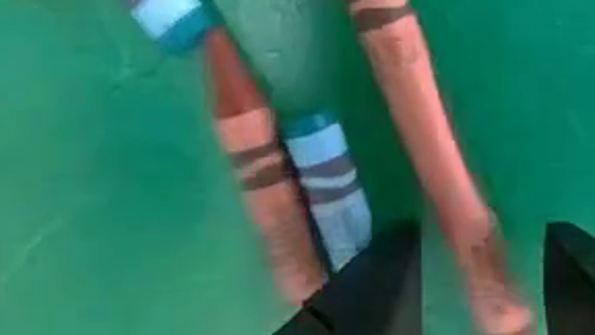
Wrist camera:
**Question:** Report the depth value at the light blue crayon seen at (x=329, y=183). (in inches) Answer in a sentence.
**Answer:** The light blue crayon seen at (x=329, y=183) is at a depth of 4.1in.

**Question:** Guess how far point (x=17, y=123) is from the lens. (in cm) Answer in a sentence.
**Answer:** Point (x=17, y=123) has a depth from the camera of 11.5cm.

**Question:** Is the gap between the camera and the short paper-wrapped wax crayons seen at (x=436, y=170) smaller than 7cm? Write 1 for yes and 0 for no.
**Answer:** 0

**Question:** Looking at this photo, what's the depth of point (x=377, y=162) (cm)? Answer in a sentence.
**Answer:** The z-distance from the camera to point (x=377, y=162) is 11.0cm.

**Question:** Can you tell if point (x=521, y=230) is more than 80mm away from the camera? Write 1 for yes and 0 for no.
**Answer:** 1

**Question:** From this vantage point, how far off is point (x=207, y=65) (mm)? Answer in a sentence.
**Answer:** Along the camera's viewing axis, point (x=207, y=65) is 107mm out.

